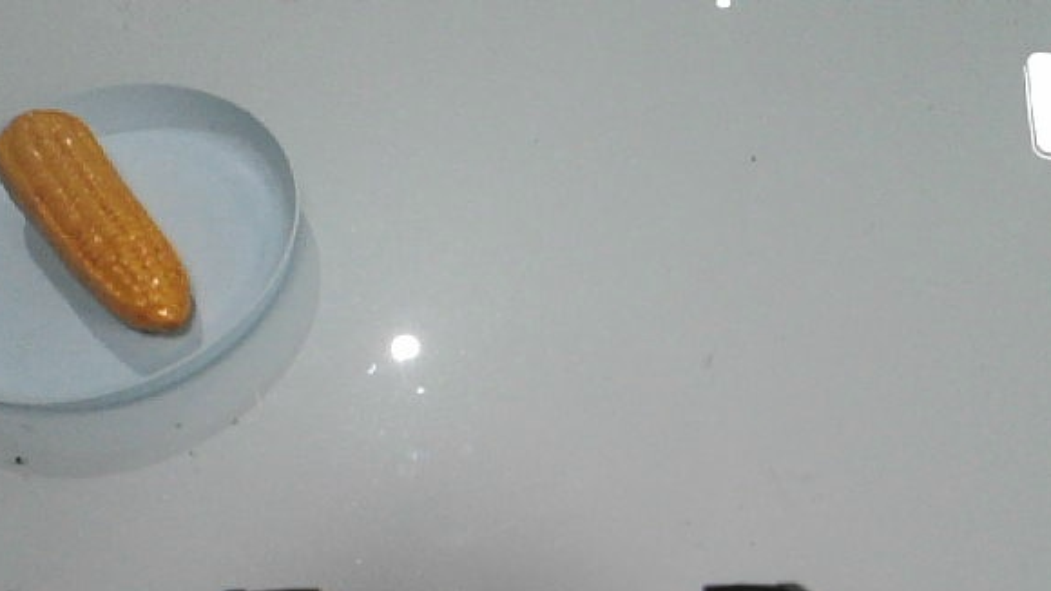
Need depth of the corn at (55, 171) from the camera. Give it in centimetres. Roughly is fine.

39 centimetres

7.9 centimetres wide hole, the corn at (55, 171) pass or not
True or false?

true

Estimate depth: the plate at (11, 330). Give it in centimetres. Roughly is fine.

40 centimetres

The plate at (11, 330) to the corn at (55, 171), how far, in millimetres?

73 millimetres

